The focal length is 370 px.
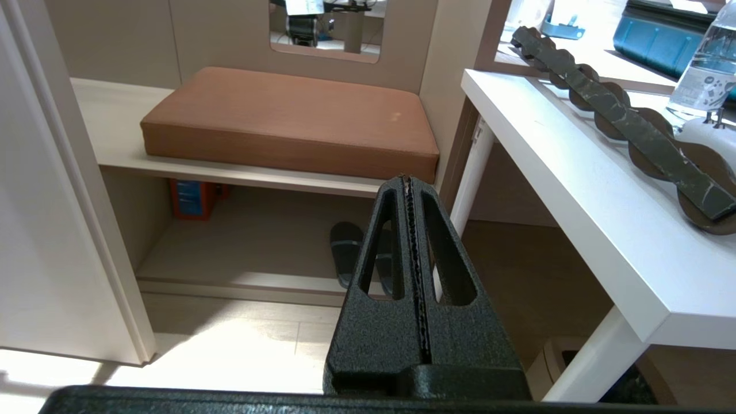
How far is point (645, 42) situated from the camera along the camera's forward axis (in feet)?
2.75

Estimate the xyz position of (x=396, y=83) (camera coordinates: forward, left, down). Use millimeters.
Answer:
(1166, -88, -401)

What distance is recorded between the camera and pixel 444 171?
0.82m

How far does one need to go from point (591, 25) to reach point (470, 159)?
699mm

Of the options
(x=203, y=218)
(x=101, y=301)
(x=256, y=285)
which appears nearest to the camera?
(x=101, y=301)

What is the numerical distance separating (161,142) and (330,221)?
57.6 centimetres

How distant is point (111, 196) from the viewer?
0.88 meters

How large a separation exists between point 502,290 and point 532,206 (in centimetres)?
43.6

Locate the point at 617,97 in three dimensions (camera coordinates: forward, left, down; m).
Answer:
(0.448, -0.305, -0.138)

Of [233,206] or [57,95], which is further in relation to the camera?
[233,206]

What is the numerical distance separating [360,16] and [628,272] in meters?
1.06

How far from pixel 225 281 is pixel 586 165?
0.91 metres

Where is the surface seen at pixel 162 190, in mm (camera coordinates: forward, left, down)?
(1094, 612, -59)

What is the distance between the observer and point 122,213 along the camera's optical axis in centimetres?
92.3

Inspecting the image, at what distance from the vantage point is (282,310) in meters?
1.03

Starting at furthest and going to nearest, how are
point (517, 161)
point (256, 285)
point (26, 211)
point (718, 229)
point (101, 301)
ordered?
point (256, 285) → point (101, 301) → point (26, 211) → point (517, 161) → point (718, 229)

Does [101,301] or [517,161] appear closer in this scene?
[517,161]

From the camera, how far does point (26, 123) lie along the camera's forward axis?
0.52m

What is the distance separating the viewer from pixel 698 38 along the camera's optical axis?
70.3 centimetres

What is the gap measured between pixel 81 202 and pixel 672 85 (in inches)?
42.83

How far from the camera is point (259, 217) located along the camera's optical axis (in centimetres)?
122.2

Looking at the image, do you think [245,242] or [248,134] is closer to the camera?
[248,134]

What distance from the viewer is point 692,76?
0.50m
